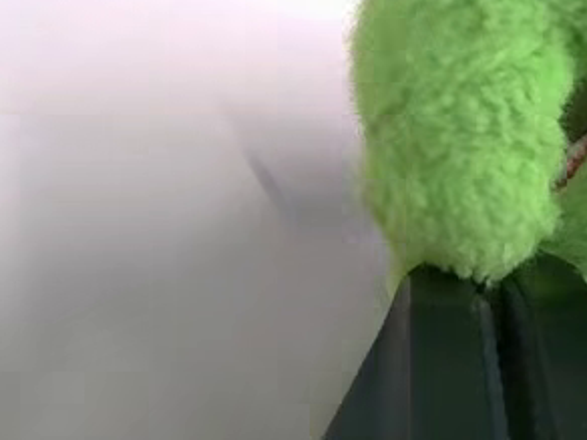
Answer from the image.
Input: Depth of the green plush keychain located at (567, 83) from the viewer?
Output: 81 millimetres
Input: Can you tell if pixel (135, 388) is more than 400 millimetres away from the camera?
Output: No
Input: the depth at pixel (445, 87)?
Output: 77 millimetres
